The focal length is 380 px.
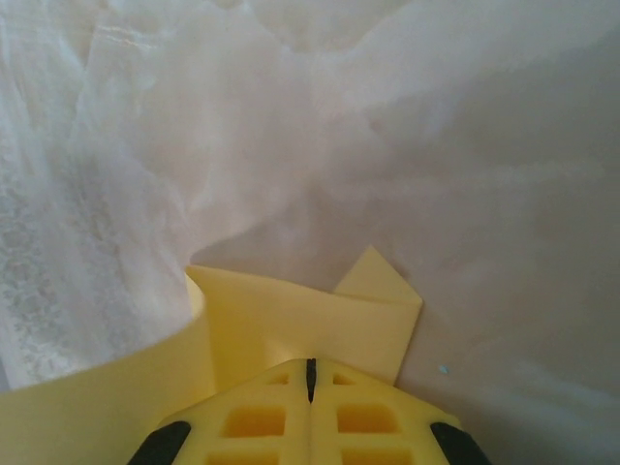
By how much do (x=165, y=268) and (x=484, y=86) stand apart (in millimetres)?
121

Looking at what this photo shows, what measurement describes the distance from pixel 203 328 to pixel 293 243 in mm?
52

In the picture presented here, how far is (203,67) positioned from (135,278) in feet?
0.33

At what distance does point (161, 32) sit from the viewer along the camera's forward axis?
10.8cm

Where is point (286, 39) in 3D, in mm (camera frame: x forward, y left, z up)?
(79, 5, 41)

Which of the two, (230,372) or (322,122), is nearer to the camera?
(322,122)

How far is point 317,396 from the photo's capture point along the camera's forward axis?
72mm

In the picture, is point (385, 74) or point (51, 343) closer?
point (385, 74)

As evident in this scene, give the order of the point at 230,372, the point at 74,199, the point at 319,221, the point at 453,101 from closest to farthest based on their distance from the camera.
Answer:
the point at 453,101 < the point at 319,221 < the point at 230,372 < the point at 74,199

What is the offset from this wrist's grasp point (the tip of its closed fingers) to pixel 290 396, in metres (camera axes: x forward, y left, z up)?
(-0.021, 0.004, 0.005)

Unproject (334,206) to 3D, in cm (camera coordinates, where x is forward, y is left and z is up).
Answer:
(8.1, -0.5, 0.6)

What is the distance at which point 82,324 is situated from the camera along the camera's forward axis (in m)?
0.23

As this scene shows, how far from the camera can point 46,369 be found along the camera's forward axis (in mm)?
355

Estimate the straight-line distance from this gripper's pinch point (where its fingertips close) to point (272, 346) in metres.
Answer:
0.02

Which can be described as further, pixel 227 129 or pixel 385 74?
pixel 227 129

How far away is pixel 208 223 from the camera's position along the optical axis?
0.375 ft

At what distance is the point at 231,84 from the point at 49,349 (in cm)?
33.2

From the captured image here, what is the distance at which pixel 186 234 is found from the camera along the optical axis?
0.12m

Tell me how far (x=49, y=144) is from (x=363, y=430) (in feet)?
0.68

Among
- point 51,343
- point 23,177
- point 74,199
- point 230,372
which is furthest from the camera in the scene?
point 51,343

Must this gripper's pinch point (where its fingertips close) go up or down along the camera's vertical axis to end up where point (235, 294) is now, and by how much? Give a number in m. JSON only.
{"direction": "up", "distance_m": 0.018}

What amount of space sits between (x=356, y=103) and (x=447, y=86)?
1.8 centimetres

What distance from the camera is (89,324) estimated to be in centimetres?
22.3

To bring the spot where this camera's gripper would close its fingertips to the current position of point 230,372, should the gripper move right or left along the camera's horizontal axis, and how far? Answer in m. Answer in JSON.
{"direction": "left", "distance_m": 0.026}

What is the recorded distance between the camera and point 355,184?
7.7 centimetres

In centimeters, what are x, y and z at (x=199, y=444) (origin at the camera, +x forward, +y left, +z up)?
(5.8, 1.7, -3.2)

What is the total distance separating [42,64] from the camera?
17.5 centimetres
